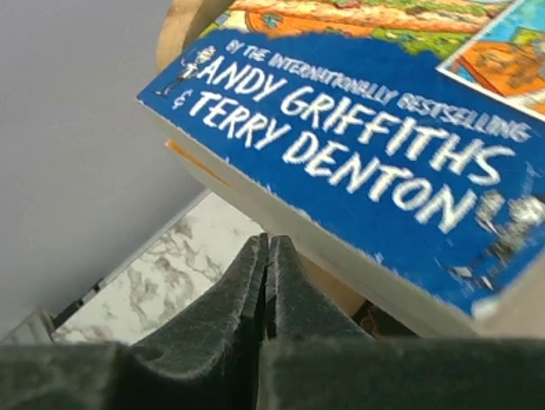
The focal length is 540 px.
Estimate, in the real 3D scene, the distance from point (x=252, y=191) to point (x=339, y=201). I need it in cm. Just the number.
3.0

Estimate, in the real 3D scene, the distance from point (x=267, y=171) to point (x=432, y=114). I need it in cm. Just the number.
4.0

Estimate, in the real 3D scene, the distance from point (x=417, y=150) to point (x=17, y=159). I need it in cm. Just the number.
61.4

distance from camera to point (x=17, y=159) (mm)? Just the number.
633

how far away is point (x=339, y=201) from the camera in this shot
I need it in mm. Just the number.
117

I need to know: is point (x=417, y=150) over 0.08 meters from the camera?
yes

